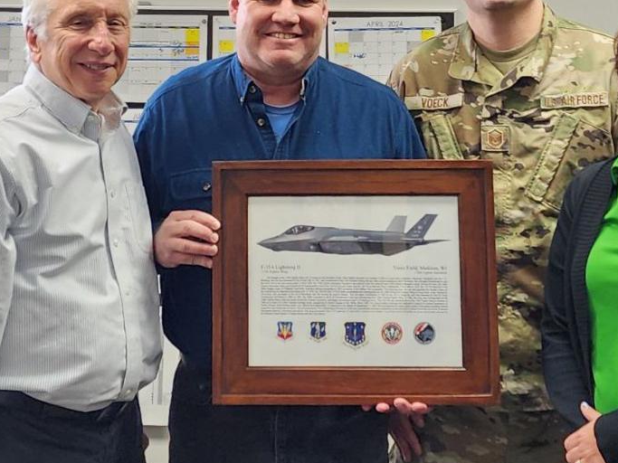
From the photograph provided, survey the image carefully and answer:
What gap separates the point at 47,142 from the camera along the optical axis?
5.55 ft

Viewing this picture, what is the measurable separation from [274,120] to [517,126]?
1.94ft

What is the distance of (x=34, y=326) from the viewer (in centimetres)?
164

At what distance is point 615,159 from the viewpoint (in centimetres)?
178

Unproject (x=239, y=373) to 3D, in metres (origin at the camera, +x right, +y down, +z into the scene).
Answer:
(-0.14, 0.28, 1.79)

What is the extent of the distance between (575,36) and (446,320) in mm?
870

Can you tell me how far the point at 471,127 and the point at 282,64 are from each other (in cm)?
53

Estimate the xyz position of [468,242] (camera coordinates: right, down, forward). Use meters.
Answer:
(0.32, 0.02, 1.79)

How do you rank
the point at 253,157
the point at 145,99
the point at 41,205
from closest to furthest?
the point at 41,205
the point at 253,157
the point at 145,99

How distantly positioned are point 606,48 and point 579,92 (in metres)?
0.16

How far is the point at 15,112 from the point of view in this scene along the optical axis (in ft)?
5.53

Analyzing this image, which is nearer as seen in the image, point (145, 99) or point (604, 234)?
point (604, 234)

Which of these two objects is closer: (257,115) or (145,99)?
(257,115)

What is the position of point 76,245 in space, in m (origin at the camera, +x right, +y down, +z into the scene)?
(-0.43, 0.03, 1.67)

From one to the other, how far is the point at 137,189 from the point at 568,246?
2.90ft

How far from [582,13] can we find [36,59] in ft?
8.19

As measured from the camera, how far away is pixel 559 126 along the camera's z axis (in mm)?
2118

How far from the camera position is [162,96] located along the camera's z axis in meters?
2.03

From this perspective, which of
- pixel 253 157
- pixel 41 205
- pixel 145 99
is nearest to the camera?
pixel 41 205

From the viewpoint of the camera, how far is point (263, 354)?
1.80 m

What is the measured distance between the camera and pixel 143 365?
176 centimetres

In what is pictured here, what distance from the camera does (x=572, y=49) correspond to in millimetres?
2181
